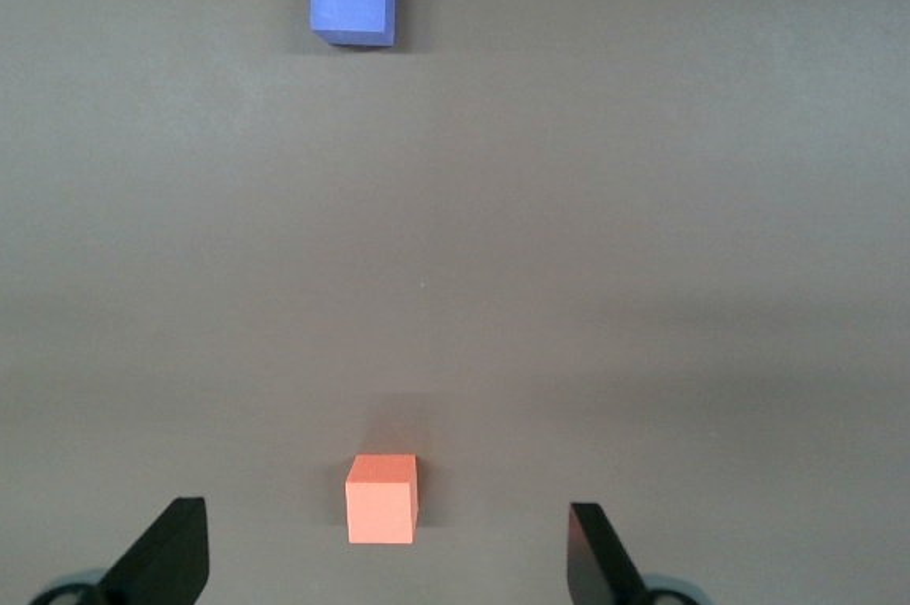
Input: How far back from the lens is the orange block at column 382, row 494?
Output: Close to 56.9 cm.
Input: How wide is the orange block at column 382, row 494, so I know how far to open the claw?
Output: I'd put it at 6.5 cm.
